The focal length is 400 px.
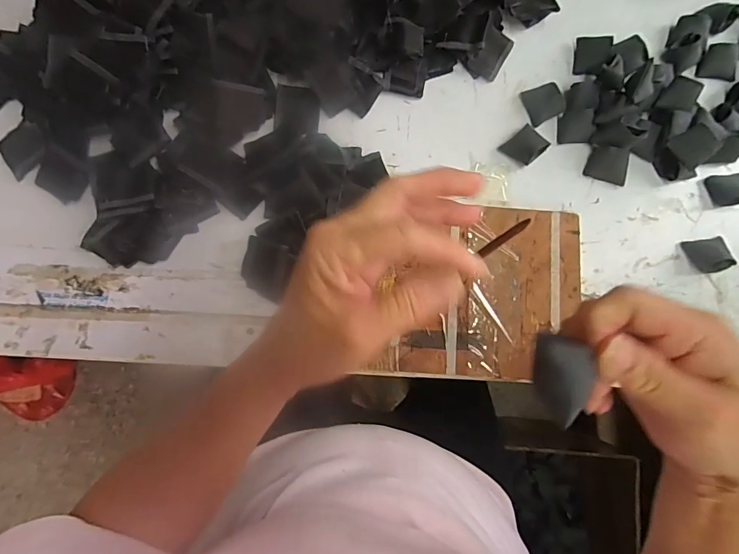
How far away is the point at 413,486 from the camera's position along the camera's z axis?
0.35 metres

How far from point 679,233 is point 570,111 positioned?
0.18 metres

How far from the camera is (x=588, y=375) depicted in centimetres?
18.5

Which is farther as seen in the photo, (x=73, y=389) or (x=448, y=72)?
(x=73, y=389)

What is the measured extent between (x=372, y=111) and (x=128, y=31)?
266mm

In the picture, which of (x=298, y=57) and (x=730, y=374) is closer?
(x=730, y=374)

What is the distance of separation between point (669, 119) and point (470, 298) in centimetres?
29.3

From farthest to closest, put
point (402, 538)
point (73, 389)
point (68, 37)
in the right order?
1. point (73, 389)
2. point (68, 37)
3. point (402, 538)

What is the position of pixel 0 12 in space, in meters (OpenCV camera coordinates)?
(-0.425, -0.305, 0.441)

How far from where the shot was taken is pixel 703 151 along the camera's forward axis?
422 mm

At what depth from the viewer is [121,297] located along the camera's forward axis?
41.7cm

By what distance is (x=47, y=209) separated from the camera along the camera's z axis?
42.1 cm

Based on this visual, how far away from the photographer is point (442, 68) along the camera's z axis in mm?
464

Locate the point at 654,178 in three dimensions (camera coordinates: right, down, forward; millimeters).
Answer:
(319, -112, 452)

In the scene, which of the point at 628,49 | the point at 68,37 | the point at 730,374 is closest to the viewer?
the point at 730,374

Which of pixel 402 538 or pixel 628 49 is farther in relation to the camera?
pixel 628 49

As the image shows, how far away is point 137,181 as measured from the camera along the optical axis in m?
0.42

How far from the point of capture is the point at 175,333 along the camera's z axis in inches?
16.71

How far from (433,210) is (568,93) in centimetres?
35.4

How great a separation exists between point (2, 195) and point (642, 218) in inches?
27.40

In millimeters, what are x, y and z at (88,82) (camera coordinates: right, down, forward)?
(-287, -199, 397)

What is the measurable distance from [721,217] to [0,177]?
31.16 inches

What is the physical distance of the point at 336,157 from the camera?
419 mm
